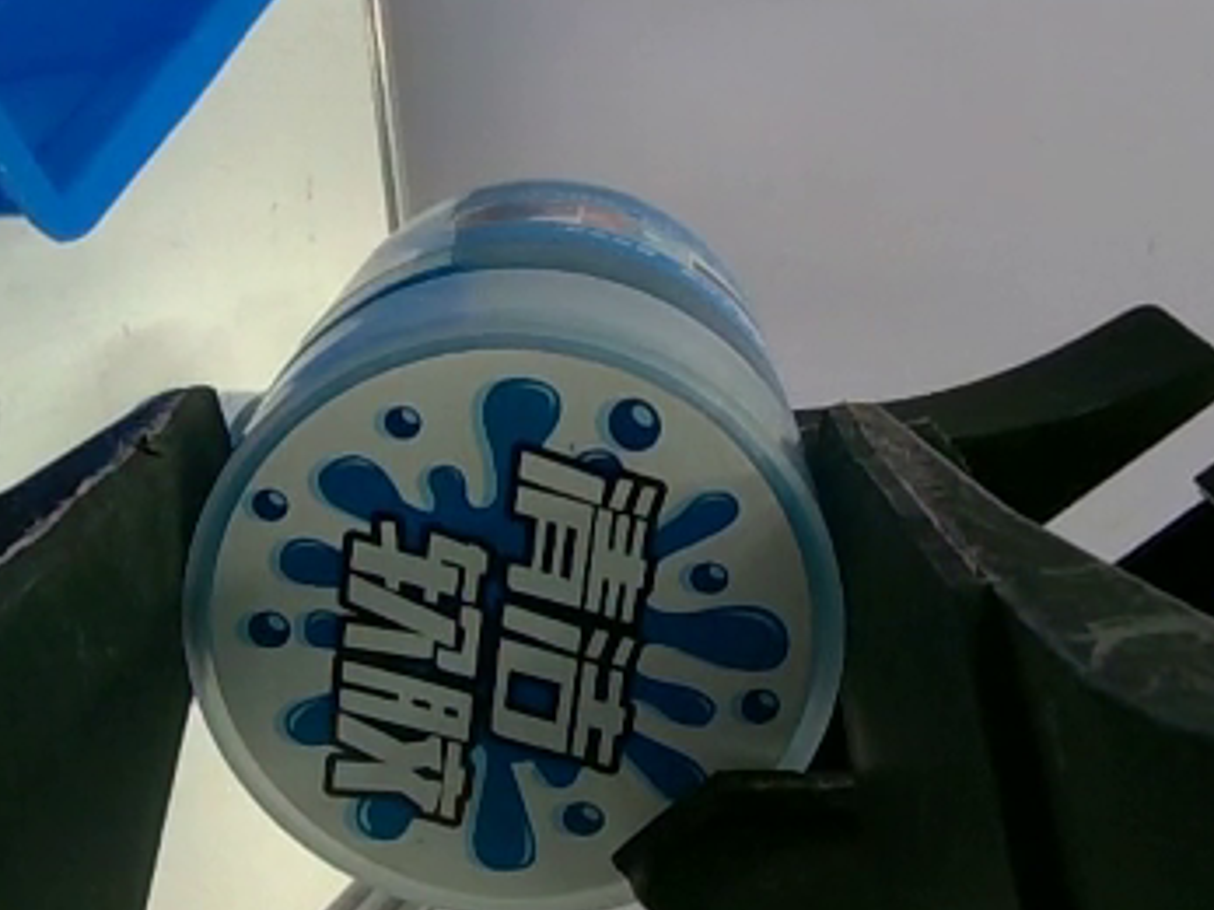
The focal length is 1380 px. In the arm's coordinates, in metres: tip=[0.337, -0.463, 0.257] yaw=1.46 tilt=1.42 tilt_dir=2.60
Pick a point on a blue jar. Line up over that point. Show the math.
Blue jar: pixel (516, 642)
Spot straight below the gripper: left of the image
Error right in the image: about -0.015 m (measured parallel to the ground, though from here the point appears right of the landing spot)
Error up in the image: about -0.023 m
Image right, in the arm's axes = (cos(yaw), sin(yaw)) = (cos(1.46), sin(1.46)) = (0.111, 0.994)
Image up, in the arm's axes = (-sin(yaw), cos(yaw)) = (-0.994, 0.111)
Move = error right * image right + error up * image up = -0.015 * (0.111, 0.994) + (-0.023) * (-0.994, 0.111) = (0.021, -0.017) m
Goal = tip + move = (0.337, -0.463) + (0.021, -0.017) = (0.358, -0.480) m
Distance to move = sqrt(0.021^2 + (-0.017)^2) = 0.027 m
Lined up before the move (within 0.02 m)? 0.027 >= 0.02, so no
